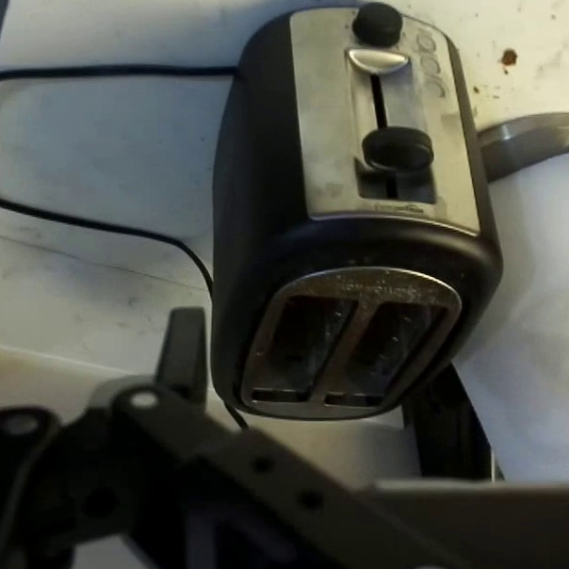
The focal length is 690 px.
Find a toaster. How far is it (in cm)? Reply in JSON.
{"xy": [357, 246], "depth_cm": 33.5}
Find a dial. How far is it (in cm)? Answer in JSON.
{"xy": [378, 24], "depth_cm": 38.5}
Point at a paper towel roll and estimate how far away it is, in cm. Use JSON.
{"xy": [556, 307], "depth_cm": 46.9}
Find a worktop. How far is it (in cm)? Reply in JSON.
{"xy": [132, 5], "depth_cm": 43.1}
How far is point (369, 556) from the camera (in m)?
0.072
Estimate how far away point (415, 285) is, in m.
0.359
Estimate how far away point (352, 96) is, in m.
0.374
